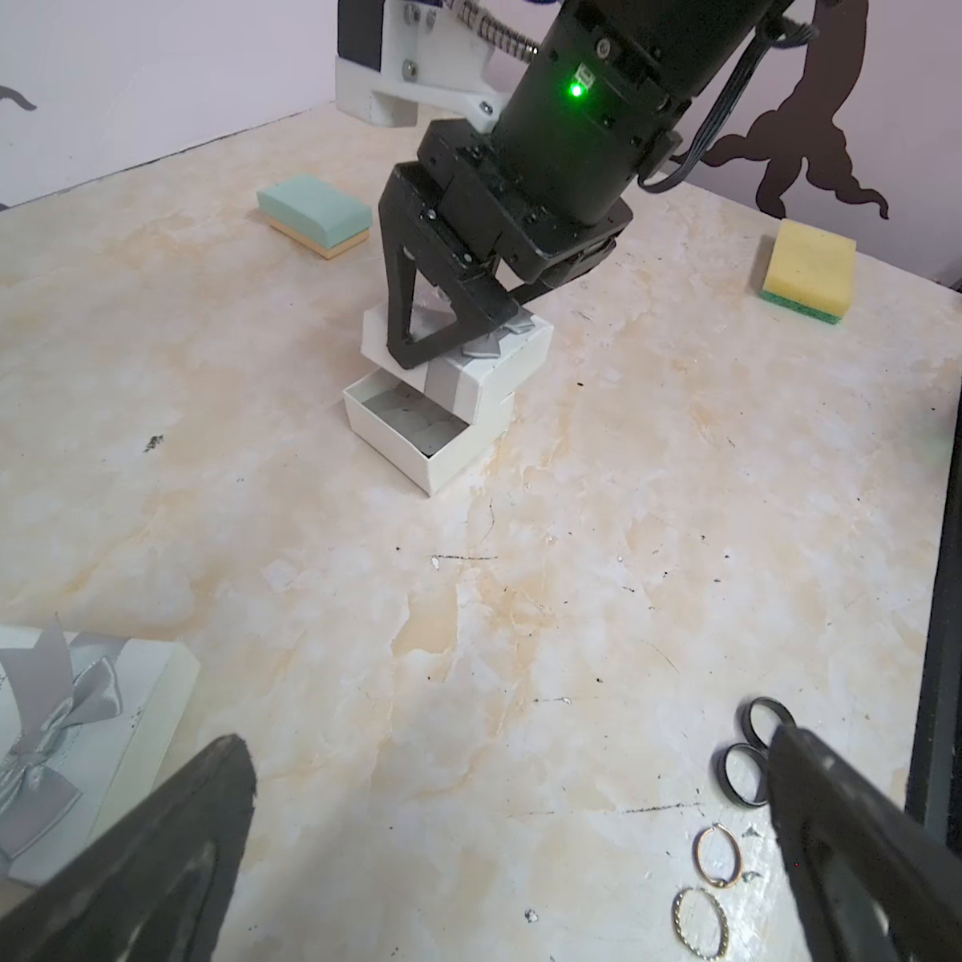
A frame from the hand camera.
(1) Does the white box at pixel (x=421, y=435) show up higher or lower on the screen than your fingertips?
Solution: higher
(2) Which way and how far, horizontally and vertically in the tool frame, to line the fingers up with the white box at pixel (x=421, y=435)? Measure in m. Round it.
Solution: left by 0.05 meters / down by 0.04 meters
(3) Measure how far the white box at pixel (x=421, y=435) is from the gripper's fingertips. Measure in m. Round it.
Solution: 0.22 meters
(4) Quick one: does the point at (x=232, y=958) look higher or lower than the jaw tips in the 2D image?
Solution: lower
